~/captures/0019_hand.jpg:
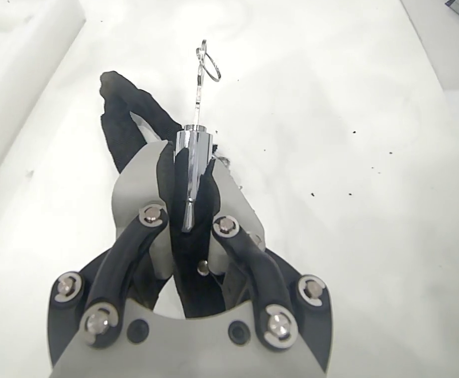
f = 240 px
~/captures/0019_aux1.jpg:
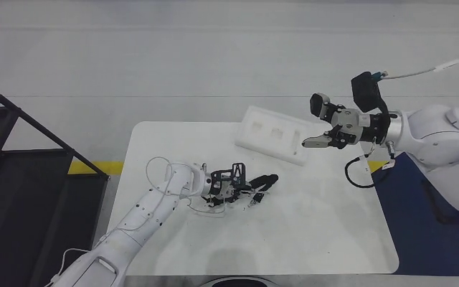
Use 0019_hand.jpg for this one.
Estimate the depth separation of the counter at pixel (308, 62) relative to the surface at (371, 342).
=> About 2.3 inches.
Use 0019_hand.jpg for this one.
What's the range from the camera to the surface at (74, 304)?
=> Maybe 2.4 inches.
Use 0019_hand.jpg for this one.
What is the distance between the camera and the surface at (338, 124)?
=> Depth: 9.2 inches.
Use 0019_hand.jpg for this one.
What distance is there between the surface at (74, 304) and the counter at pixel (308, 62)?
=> My estimate is 11.0 inches.
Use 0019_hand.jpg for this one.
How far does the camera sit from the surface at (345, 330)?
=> Roughly 7.6 inches from the viewpoint.
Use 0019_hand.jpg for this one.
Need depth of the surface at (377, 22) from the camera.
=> About 10.5 inches.
